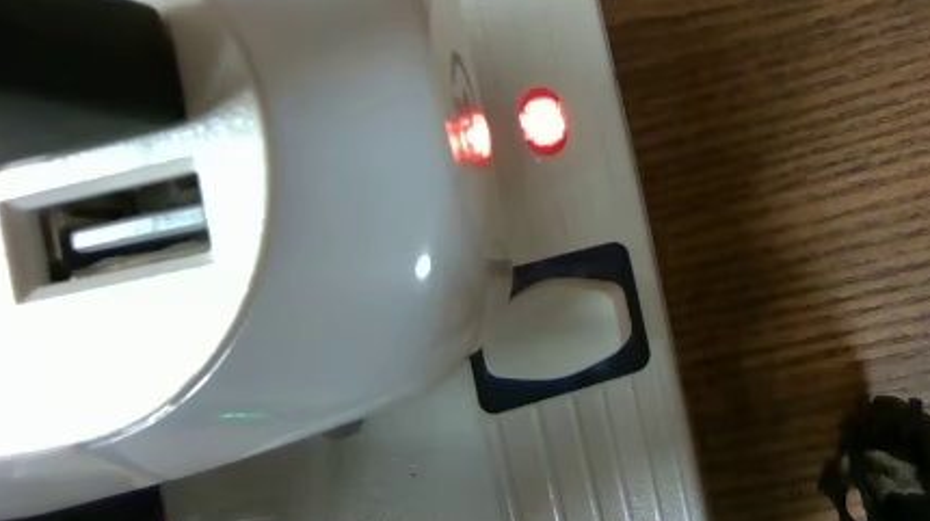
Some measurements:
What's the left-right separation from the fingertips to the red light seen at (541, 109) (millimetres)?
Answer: 2 millimetres right
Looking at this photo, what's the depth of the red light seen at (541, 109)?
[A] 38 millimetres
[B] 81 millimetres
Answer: B
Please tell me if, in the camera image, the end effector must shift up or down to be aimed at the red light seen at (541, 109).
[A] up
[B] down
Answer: A
